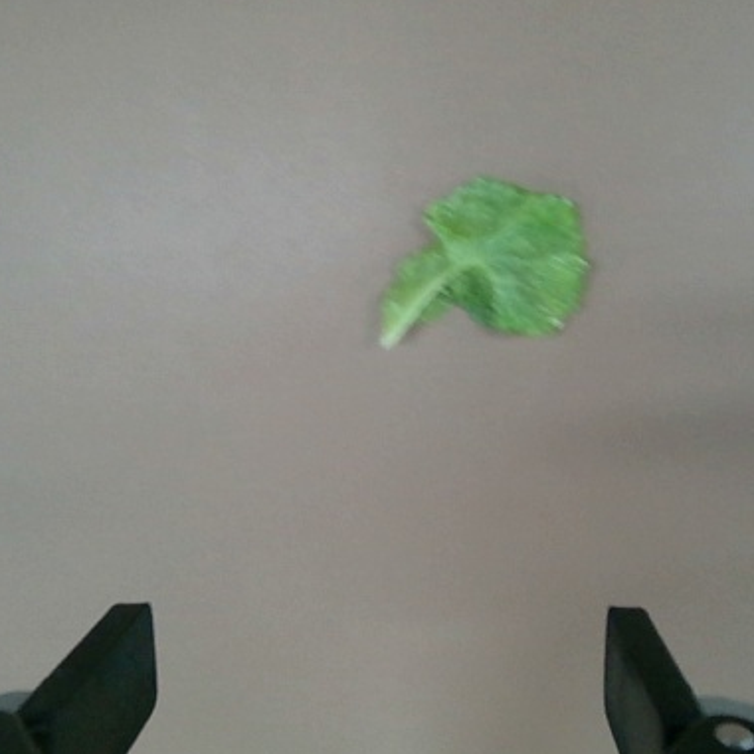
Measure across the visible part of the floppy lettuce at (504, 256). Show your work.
True size: about 14.3 cm
Opposite edges: (398, 265), (585, 250)
Size in the image = sqrt((585 - 398)^2 + (265 - 250)^2) = 188 px
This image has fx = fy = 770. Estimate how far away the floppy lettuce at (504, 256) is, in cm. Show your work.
Depth = focal length * true size / size in the image = 770 * 14.3 / 188 = 58.6 cm
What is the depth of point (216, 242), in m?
0.601
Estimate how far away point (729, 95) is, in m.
0.560
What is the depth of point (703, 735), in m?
0.108
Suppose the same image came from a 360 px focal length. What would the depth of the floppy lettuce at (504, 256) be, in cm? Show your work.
Depth = focal length * true size / size in the image = 360 * 14.3 / 188 = 27.4 cm
